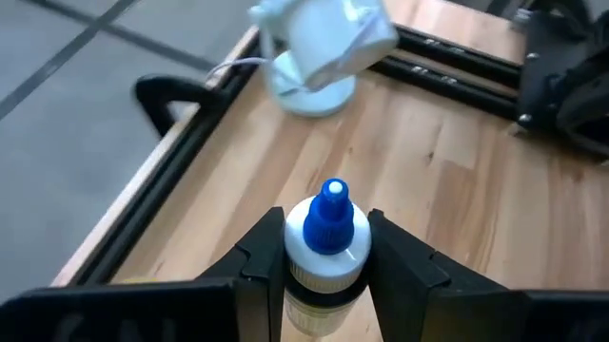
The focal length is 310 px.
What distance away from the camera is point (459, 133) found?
13.97 inches

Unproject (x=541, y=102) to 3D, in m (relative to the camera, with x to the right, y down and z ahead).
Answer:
(0.268, -0.082, 0.347)

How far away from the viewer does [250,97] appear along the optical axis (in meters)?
0.36

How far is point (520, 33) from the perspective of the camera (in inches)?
16.87

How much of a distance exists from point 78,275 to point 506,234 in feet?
1.29

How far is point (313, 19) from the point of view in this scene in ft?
0.81

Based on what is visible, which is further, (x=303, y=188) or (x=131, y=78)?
(x=131, y=78)

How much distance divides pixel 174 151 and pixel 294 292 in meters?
0.26

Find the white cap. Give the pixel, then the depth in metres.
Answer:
(328, 271), 0.089 metres

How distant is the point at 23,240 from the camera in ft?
3.62

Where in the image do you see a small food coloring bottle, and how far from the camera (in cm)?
[328,238], 8.3 cm

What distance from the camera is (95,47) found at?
1.54 m

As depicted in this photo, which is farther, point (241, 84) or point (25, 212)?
point (25, 212)

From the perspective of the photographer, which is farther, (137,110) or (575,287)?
(137,110)

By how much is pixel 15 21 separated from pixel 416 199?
2.22 metres

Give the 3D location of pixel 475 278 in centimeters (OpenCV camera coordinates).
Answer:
(3.5, 2.2, 6.3)

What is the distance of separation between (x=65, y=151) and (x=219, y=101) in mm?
1317

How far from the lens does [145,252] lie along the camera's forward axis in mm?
277

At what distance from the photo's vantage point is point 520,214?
31.4cm
